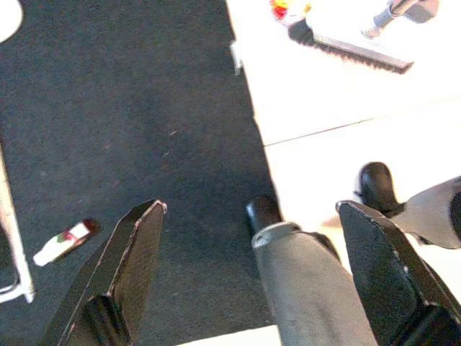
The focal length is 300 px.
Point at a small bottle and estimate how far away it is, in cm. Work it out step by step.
Location: (63, 243)
Opposite edges: (33, 261), (97, 222)
Span in pixels = sqrt((97 - 33)^2 + (261 - 222)^2) = 75 px
Real span ≈ 16.8 cm
Depth = focal length * real span / span in pixels = 300 * 16.8 / 75 = 67.2 cm
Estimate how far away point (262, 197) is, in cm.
66.4
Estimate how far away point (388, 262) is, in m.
0.078
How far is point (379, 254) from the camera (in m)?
0.082
